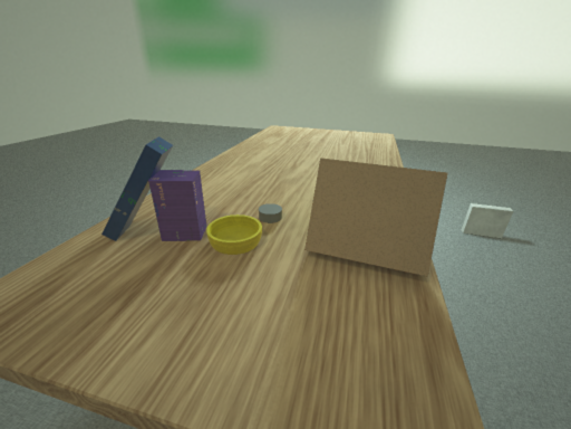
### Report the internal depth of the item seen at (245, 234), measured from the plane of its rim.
0.8 inches

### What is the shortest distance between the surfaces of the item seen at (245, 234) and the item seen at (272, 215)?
1.3 inches

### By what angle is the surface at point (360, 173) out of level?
64°

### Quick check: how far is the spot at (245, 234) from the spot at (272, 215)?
2.6 inches

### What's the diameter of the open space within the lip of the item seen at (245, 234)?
3.1 inches

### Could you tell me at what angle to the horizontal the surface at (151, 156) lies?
90°

